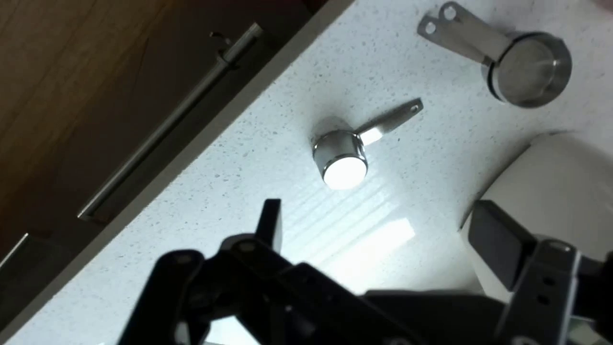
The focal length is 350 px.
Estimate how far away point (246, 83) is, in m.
0.348
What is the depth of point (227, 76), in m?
0.369
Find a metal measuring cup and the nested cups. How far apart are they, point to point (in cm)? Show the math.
Metal measuring cup: pixel (336, 148), depth ≈ 33.2 cm
Nested cups: pixel (531, 71), depth ≈ 29.4 cm
Offset in the image plane ≈ 17.1 cm
Depth offset = 33.2 − 29.4 = 3.8 cm
Total distance = √(offset in the image plane² + depth offset²) = √(17.1² + 3.8²) = 17.5 cm
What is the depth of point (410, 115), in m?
0.348
